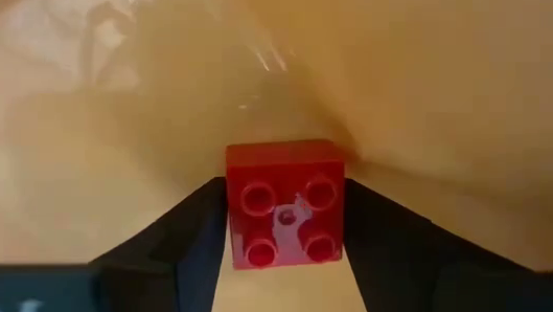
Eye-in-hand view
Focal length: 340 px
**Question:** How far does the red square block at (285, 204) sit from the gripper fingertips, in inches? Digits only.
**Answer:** 0.7

